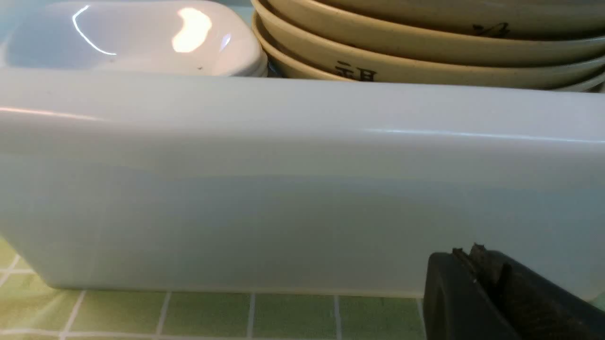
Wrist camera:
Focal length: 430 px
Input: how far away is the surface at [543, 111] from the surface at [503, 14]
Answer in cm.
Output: 6.5
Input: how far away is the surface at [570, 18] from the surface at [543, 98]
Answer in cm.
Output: 7.4
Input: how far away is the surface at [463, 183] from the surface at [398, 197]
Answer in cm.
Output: 2.4
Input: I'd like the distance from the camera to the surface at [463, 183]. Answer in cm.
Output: 15.7
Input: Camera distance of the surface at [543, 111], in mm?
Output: 156
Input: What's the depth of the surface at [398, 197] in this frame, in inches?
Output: 6.5
